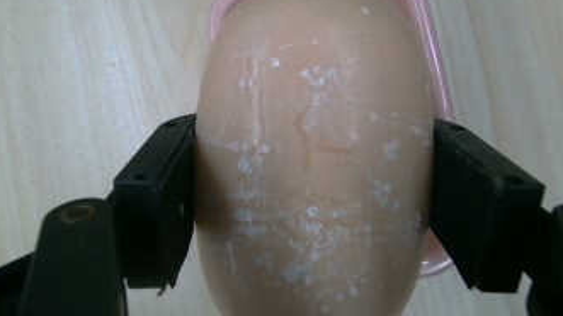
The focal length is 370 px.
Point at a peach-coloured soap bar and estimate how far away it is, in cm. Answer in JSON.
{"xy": [313, 152], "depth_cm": 6.9}
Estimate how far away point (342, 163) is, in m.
0.069
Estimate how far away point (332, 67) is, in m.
0.071
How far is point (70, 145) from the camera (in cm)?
17.0
